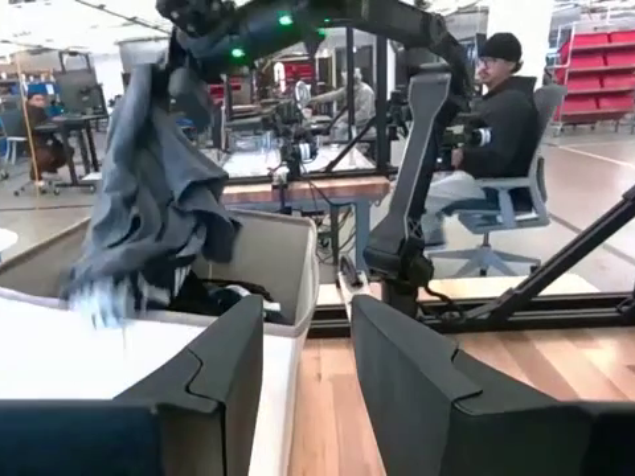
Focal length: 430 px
The gap from the gripper tips to the dark grey garment at (160, 224) is around 278 mm.
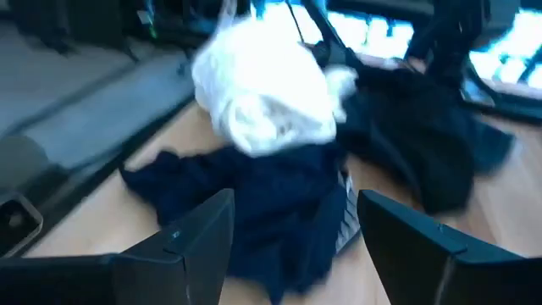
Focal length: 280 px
The gap from the gripper tips to the black garment at (409, 130) is around 237 mm.
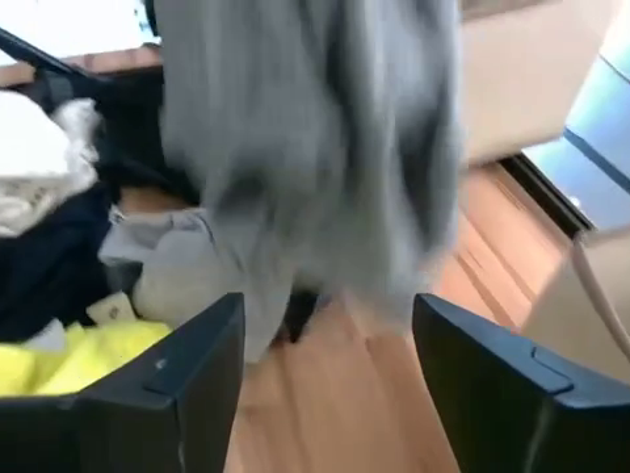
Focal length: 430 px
The gap from the gripper tips to the dark garment at (29, 280) is around 364 mm.
